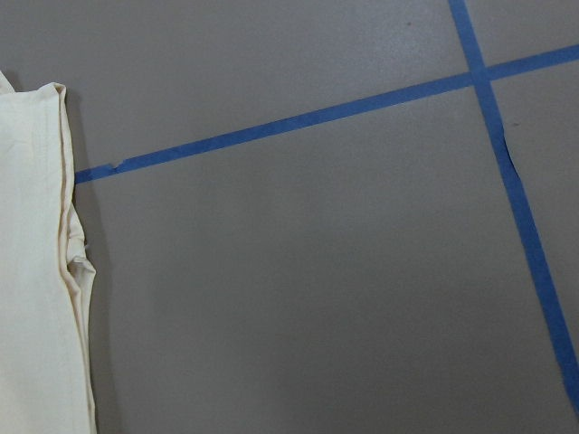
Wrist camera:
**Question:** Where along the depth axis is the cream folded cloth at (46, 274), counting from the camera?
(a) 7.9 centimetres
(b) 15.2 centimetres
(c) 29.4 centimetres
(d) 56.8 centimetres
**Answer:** c

